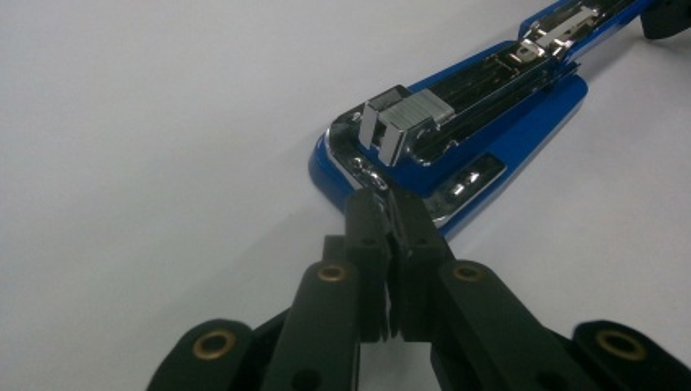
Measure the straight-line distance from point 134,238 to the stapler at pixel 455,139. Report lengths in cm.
11 centimetres
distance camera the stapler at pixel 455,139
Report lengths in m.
0.12 metres
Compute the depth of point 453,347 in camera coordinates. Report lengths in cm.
6 centimetres
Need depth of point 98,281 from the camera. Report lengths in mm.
104 millimetres
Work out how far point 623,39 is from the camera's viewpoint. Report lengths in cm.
21 centimetres
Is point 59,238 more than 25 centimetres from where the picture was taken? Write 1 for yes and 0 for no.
0
